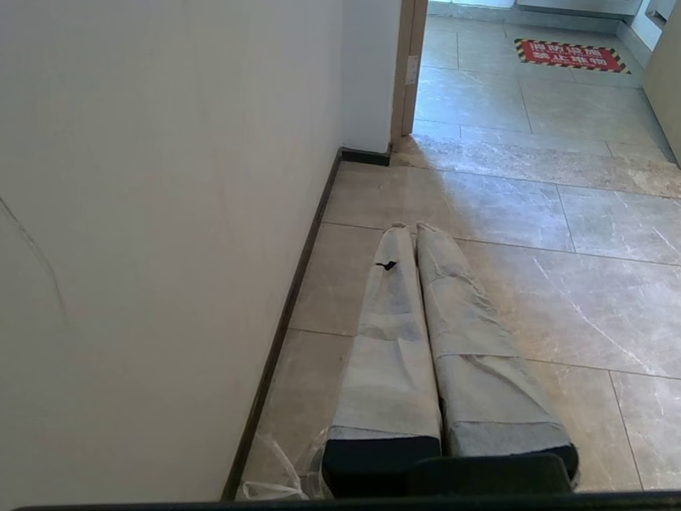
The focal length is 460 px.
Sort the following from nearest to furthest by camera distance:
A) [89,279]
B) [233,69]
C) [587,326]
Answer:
1. [89,279]
2. [233,69]
3. [587,326]

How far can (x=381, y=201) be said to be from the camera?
1509 millimetres

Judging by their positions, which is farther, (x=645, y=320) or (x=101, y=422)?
(x=645, y=320)

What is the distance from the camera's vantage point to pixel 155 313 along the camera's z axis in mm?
525

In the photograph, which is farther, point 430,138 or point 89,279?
point 430,138

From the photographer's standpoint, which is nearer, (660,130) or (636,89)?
(660,130)

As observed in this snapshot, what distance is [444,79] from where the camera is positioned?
226.5cm

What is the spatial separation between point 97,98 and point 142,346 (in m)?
0.253

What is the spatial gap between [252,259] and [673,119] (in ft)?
6.235

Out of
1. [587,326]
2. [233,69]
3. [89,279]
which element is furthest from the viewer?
[587,326]

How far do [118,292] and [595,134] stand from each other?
2.012 metres

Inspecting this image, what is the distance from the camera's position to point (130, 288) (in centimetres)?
47.0

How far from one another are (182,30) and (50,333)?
0.335 metres

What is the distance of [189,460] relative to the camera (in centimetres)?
66.0

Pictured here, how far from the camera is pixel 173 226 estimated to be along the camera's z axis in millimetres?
538

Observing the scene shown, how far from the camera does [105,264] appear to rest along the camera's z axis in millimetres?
426

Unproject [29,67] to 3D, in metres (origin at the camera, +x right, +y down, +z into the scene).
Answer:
(-0.206, -0.126, 0.324)

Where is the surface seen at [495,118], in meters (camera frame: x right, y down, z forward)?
(0.676, -0.592, 1.967)

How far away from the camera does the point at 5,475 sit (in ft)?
1.121

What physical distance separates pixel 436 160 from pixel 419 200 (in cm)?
26.6

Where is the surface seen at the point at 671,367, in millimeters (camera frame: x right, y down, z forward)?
(792, 267, 1038)

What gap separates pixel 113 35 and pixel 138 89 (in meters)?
0.052

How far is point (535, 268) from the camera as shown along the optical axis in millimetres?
1281
